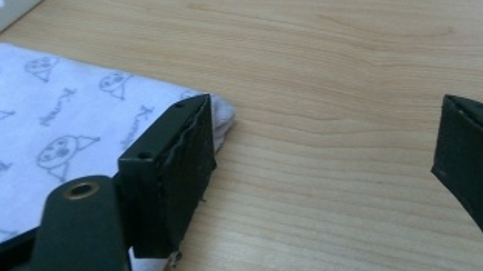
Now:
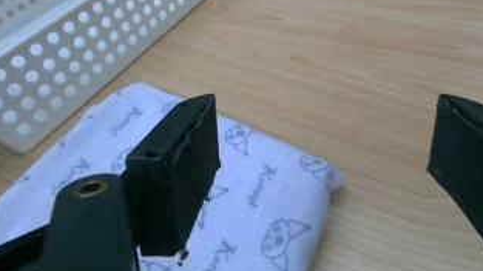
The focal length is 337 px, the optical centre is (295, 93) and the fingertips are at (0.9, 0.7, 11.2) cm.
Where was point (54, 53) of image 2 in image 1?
out of view
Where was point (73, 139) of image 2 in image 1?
out of view
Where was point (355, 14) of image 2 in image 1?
out of view
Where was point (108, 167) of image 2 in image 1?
out of view
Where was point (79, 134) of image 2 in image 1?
out of view
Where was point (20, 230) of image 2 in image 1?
out of view
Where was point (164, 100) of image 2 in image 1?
[29, 58]
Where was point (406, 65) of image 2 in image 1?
out of view
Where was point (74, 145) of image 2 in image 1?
out of view
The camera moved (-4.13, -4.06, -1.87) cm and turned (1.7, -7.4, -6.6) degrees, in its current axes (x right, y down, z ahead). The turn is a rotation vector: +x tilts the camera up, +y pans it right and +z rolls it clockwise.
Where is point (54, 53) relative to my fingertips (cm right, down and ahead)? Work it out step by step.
Match in image 1: out of view, so can't triangulate
Depth ≈ 26.6 cm
Right of the camera ≈ -19.2 cm
Down from the camera ≈ -3.2 cm
From the fingertips = (right, down, depth) − fingertips = (-19.2, -3.2, 26.6) − (0.9, 0.7, 11.2) = (-20.1, -3.9, 15.4) cm
Between the fingers? no
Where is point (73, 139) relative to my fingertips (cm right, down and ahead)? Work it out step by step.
Match in image 1: out of view, so can't triangulate
Depth ≈ 22.8 cm
Right of the camera ≈ -15.2 cm
Down from the camera ≈ 3.1 cm
From the fingertips = (right, down, depth) − fingertips = (-15.2, 3.1, 22.8) − (0.9, 0.7, 11.2) = (-16.1, 2.4, 11.6) cm
Between the fingers? no
